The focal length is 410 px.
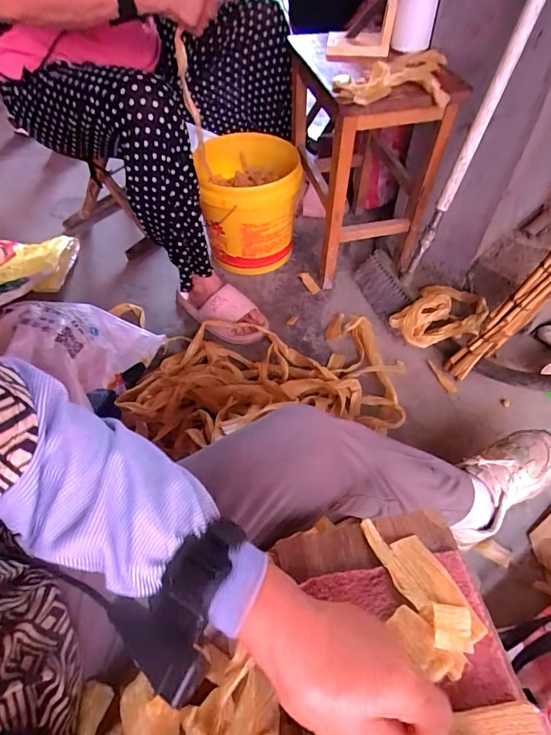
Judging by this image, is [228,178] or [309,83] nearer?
[309,83]

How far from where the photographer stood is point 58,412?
261 mm

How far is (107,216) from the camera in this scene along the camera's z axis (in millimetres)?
1168

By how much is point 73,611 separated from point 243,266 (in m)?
0.830

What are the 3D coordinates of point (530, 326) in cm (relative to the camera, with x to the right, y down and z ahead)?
(56.0, -9.0, 89.0)

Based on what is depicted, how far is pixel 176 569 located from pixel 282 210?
0.821 meters

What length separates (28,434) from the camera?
0.783ft

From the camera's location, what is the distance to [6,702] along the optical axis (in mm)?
260

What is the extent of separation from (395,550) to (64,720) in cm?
27.9

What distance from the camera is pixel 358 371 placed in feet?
2.718

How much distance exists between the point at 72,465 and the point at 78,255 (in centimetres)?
96.6

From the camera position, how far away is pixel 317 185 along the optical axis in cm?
92.5

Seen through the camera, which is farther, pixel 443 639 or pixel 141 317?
pixel 141 317

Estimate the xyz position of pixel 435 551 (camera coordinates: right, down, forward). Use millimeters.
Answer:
(140, 160, 354)

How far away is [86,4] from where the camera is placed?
569 millimetres

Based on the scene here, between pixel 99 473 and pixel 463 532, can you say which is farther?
pixel 463 532

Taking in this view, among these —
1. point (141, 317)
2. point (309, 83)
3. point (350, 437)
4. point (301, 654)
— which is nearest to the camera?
point (301, 654)

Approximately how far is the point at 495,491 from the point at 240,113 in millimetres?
979

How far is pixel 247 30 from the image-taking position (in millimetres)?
852

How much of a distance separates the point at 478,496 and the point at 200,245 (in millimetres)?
633

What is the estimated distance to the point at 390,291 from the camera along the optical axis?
93.2cm

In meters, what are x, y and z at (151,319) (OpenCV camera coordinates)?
(-0.297, -0.116, 0.975)

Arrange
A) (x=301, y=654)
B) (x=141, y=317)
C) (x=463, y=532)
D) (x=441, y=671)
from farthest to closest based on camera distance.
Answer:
(x=141, y=317) > (x=463, y=532) > (x=441, y=671) > (x=301, y=654)
